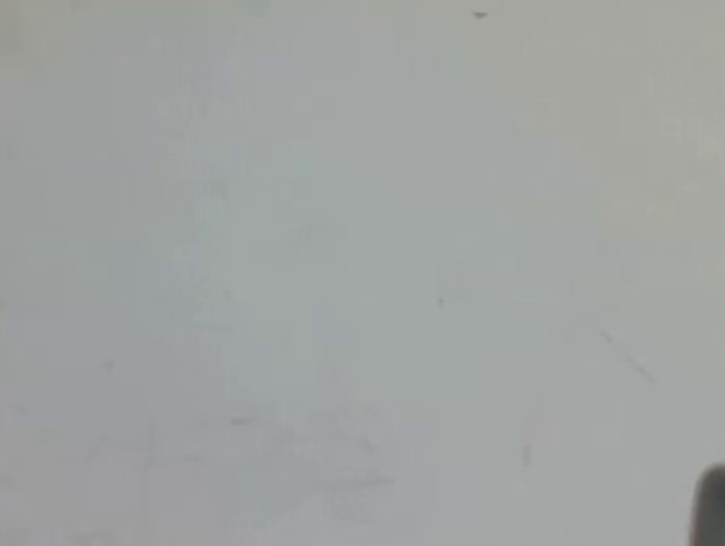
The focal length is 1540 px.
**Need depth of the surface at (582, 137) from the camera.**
37.7cm.

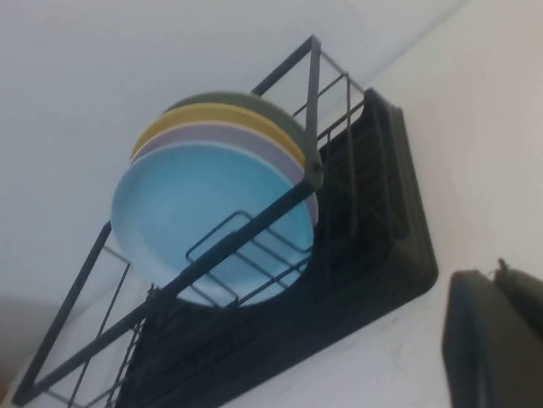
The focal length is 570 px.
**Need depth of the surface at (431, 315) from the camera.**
40.1cm.

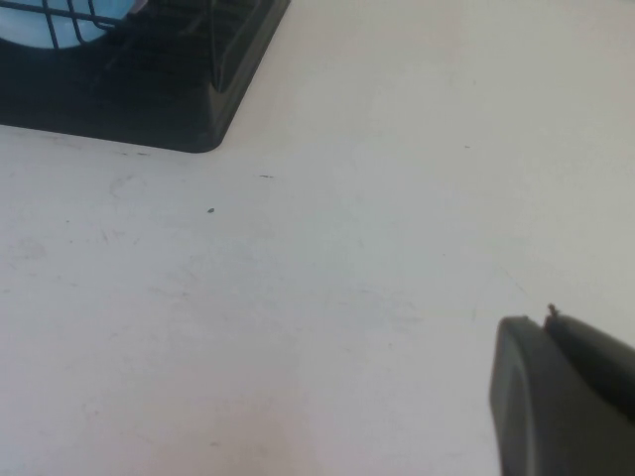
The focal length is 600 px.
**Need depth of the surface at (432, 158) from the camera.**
39.6cm.

